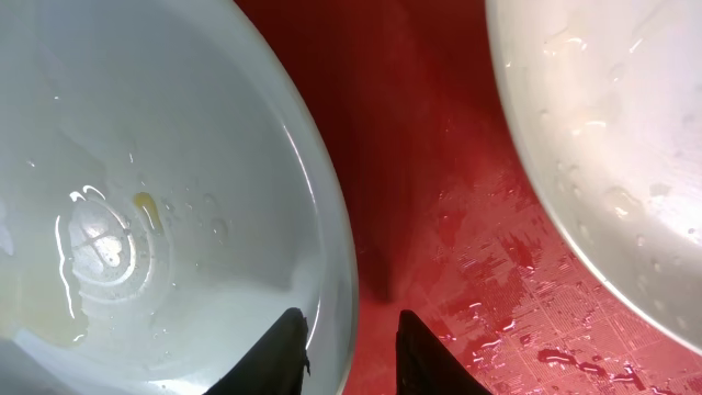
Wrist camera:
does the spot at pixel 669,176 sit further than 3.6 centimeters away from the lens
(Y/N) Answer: Y
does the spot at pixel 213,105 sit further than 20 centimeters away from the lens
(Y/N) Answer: N
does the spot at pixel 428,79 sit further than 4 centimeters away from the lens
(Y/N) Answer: Y
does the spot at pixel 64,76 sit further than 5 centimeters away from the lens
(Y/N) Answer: Y
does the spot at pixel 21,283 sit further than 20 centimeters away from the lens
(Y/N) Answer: N
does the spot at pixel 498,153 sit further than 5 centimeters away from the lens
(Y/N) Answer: Y
